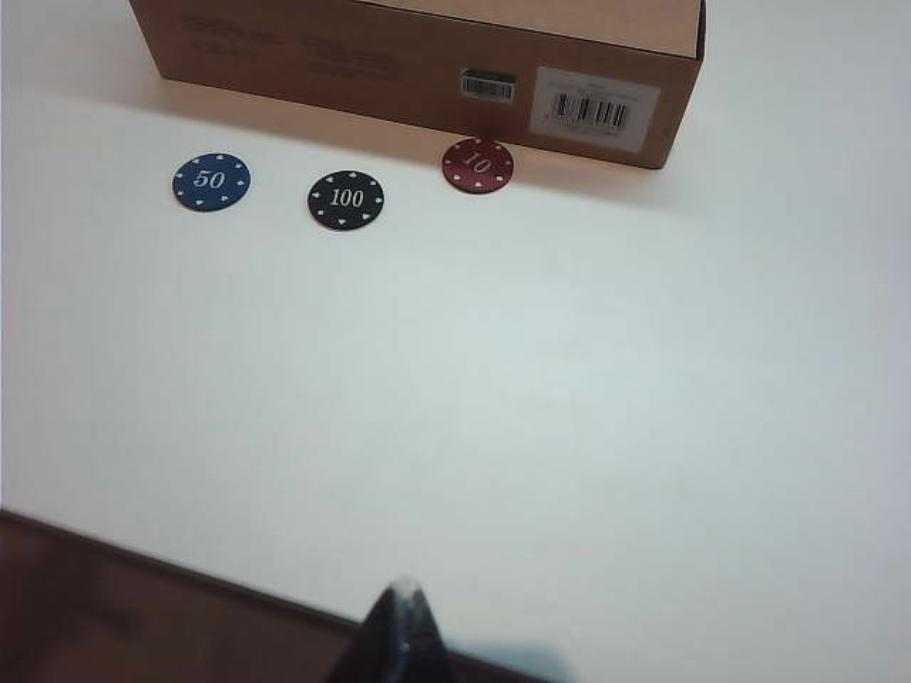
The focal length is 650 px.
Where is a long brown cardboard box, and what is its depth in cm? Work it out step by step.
Position in the image: (414, 64)
Edges: (198, 84), (695, 84)
Span in pixels = 695 - 198 = 497 px
Physical span: about 27.0 cm
Distance from the camera = focal length * physical span / span in pixels = 650 * 27.0 / 497 = 35.3 cm
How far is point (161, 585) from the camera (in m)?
0.24
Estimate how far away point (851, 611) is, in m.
0.24
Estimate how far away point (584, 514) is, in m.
0.25
